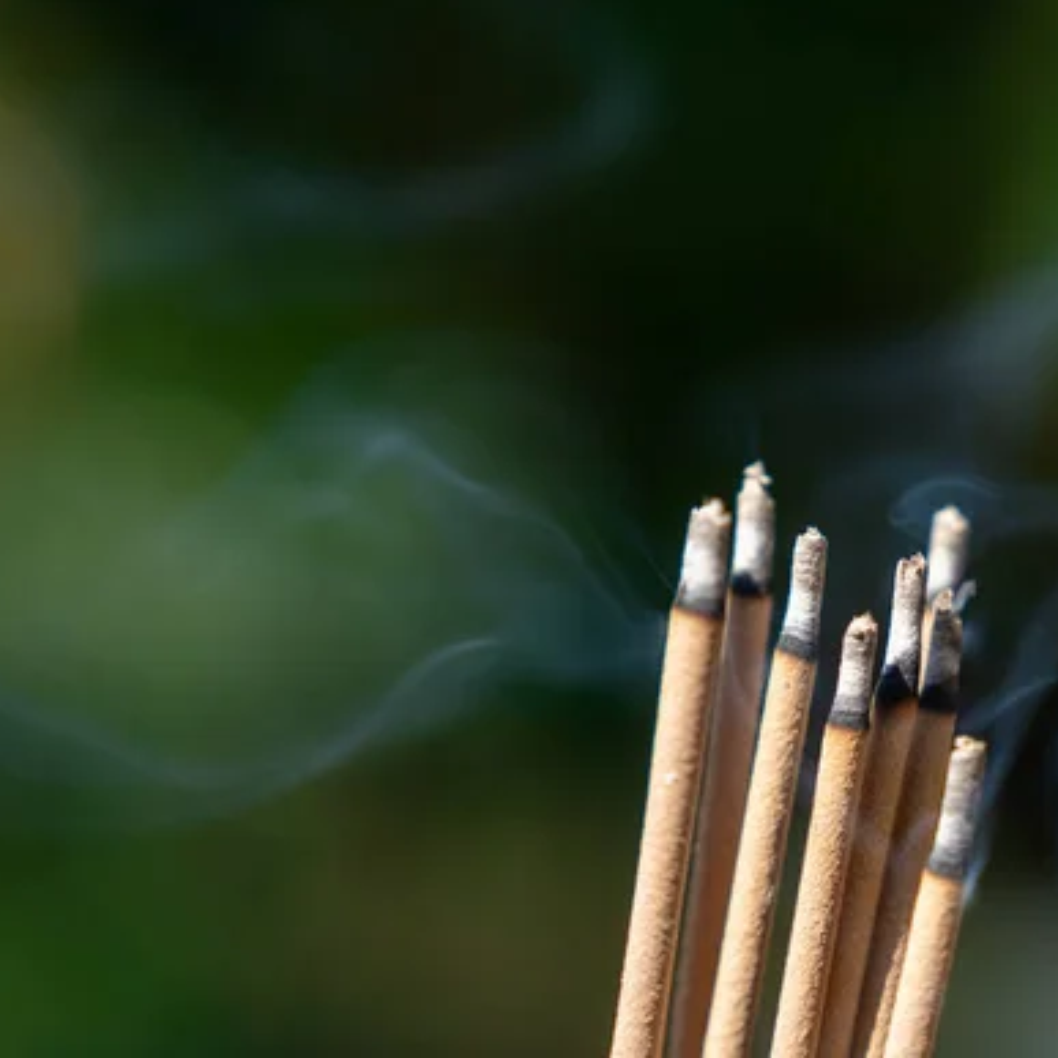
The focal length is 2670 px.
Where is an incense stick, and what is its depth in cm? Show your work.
Location: (944, 561)
Opposite edges: (925, 660), (952, 507)
Span in pixels = sqrt((952 - 925)**2 + (660 - 507)**2) = 155 px
Physical span ~ 1.1 cm
Depth = focal length * physical span / span in pixels = 2670 * 1.1 / 155 = 18.9 cm
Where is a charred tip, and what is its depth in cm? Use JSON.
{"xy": [960, 810], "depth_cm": 16.7}
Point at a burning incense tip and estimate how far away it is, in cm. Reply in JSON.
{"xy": [903, 632], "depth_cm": 16.6}
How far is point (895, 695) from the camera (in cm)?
16.6
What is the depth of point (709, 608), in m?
0.16
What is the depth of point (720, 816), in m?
0.17
